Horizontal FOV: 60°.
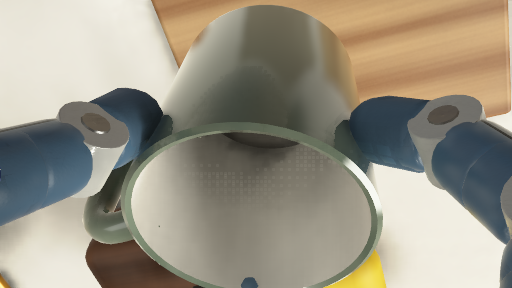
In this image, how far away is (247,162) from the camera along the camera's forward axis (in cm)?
19.3

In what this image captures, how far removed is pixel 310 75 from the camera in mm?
126

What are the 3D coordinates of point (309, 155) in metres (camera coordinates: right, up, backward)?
(0.023, -0.005, -0.188)

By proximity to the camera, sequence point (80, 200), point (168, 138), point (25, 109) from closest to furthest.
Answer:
point (168, 138)
point (25, 109)
point (80, 200)

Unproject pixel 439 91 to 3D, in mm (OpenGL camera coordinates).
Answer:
(151, 43, -361)

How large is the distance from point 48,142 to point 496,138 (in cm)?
8.7

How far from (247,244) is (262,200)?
22 millimetres

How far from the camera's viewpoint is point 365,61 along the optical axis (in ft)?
1.160

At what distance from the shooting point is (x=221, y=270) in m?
0.151

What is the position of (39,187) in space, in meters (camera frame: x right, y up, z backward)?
(-0.041, -0.008, -0.082)

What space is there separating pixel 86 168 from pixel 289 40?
75 millimetres

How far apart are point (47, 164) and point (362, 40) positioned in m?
0.301

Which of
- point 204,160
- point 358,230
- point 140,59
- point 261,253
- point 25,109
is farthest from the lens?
point 25,109

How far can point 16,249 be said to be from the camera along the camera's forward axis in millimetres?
502

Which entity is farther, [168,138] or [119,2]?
[119,2]

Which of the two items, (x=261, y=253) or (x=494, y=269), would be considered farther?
(x=494, y=269)

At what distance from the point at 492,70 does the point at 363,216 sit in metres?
0.279

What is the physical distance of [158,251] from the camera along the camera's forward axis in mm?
140

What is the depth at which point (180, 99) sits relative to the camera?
0.398ft

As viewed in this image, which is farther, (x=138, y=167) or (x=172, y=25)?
(x=172, y=25)

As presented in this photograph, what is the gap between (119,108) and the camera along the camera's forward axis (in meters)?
0.107

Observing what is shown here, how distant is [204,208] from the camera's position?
0.166 m

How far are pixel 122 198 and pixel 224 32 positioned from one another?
0.064 meters
